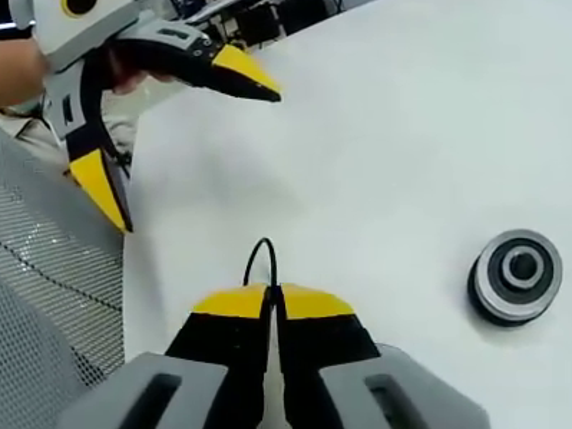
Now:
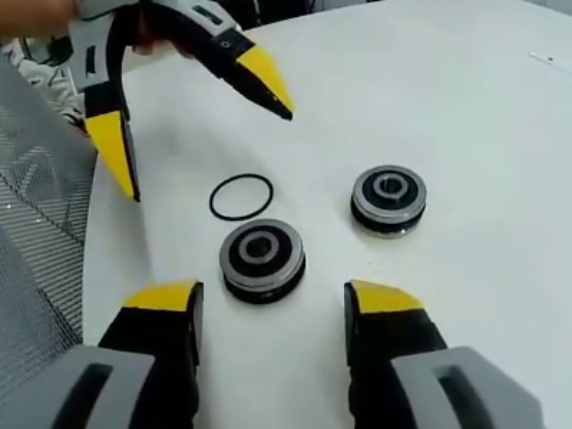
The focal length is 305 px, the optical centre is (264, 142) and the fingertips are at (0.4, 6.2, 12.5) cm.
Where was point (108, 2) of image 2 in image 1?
[75, 50]
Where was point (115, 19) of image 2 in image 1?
[85, 64]
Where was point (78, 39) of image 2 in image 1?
[53, 92]
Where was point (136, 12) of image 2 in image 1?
[106, 52]
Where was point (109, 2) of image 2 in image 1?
[76, 49]
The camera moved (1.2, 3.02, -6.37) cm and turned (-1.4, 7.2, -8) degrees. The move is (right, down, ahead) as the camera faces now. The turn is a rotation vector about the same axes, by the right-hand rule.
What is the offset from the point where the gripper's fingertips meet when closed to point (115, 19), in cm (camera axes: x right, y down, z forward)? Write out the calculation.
In image 1: (85, 64)
Lens distortion: too large to triangulate
Estimated depth ≈ 17.5 cm
Right of the camera ≈ -10.0 cm
Down from the camera ≈ -8.3 cm
Offset = (right, down, depth) - fingertips = (-10.0, -8.3, 17.5) - (0.4, 6.2, 12.5) = (-10.4, -14.5, 5.0) cm
Between the fingers? no
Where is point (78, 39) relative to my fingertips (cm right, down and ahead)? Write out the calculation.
In image 1: (53, 92)
Lens distortion: large, but it has little effect on this depth
Without the rotation = (53, 92) rotated by (1.4, -7.2, 8) degrees = (0, 44)
Disparity in x = 0 - 78 = -78 px
Pixels from centre = 0 - 264 = -264 px
Depth = (focal length · move right - pixels from centre · move ahead) / disparity = (305 · 1.2 - (-264) · (-6.37)) / (-78) = (366 - 1681.68) / (-78) = -1315.68 / (-78) = 16.9 cm
Right of the camera ≈ -12.6 cm
Down from the camera ≈ -6.9 cm
Offset = (right, down, depth) - fingertips = (-12.6, -6.9, 16.9) - (0.4, 6.2, 12.5) = (-13.0, -13.1, 4.4) cm
Between the fingers? no
